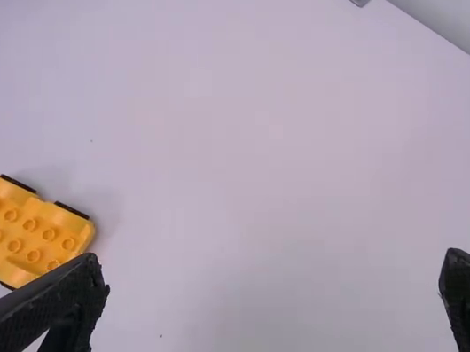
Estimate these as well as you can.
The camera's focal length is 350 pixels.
Do I correct left or right to get aligned with the yellow block near (33, 236)? Answer in JSON.
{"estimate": "left"}
If the end effector travels 3.1 inches straight along where it's pointed, does it stop short of the yellow block near (33, 236)? Answer in JSON.
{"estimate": true}
